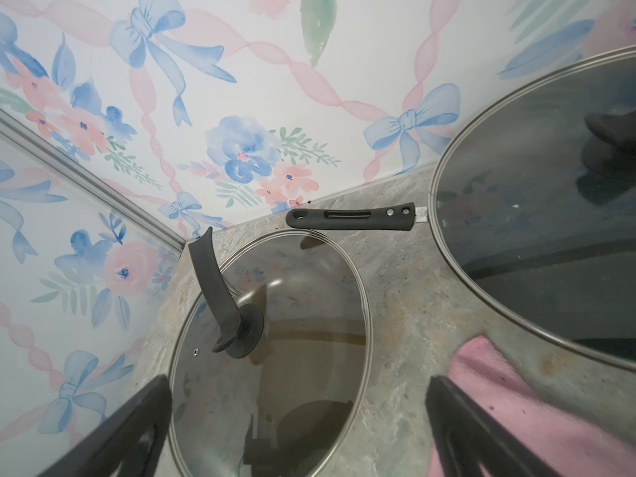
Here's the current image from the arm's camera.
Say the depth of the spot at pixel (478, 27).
roughly 35.2 cm
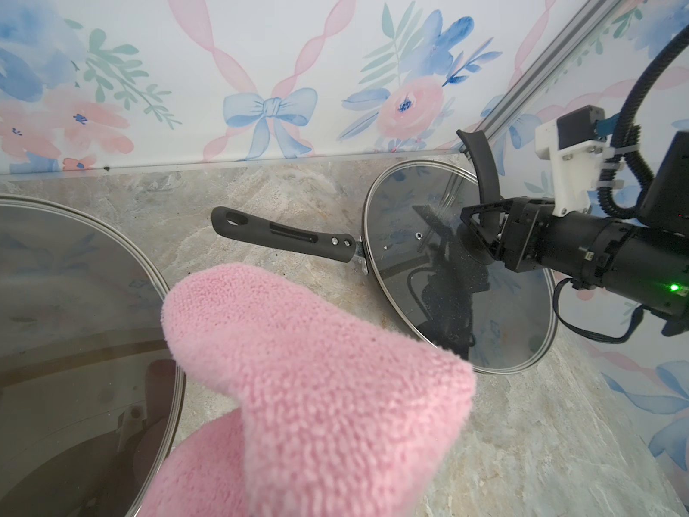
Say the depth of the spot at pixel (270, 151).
roughly 49.5 cm
